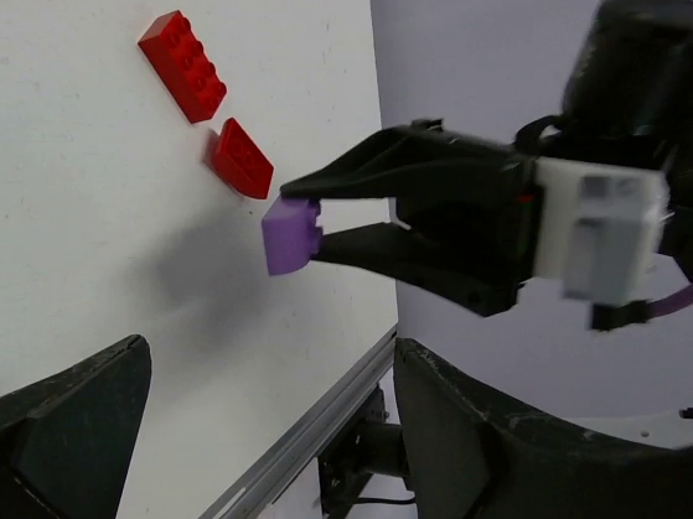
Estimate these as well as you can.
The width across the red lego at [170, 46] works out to 1.3 in.
